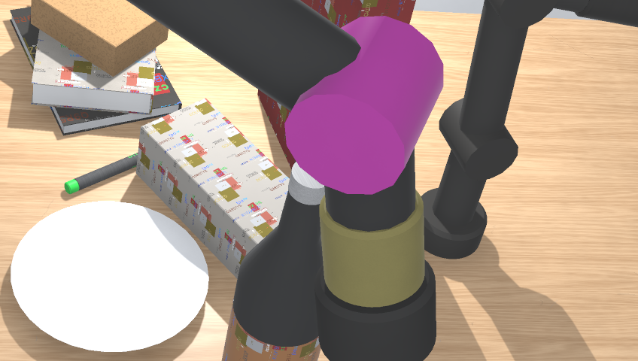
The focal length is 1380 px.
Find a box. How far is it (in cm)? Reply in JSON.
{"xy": [212, 180], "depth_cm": 127.6}
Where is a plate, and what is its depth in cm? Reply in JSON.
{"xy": [109, 276], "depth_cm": 125.5}
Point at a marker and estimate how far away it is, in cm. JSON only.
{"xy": [101, 174], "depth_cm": 133.2}
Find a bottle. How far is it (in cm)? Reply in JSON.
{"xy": [281, 284], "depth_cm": 101.3}
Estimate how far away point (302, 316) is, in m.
1.025
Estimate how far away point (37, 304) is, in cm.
120.8
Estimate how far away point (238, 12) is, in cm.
73.4
